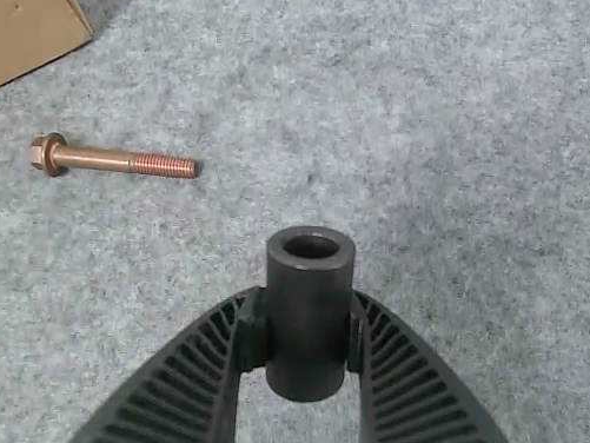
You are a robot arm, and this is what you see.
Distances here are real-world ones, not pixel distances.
Q: how far away is the spot at (335, 276) from the spot at (495, 206)
A: ~15.2 cm.
Q: how far away is the spot at (40, 421) from the spot at (145, 13)
A: ~21.0 cm.
Q: how far away is the spot at (44, 365) from the spot at (167, 97)
A: ~13.8 cm.
Q: How far into the scene is the spot at (40, 421), counting from the camera?
A: ~22.4 cm.
Q: What is the distance between the camera and the spot at (167, 97)?
A: ~27.7 cm.
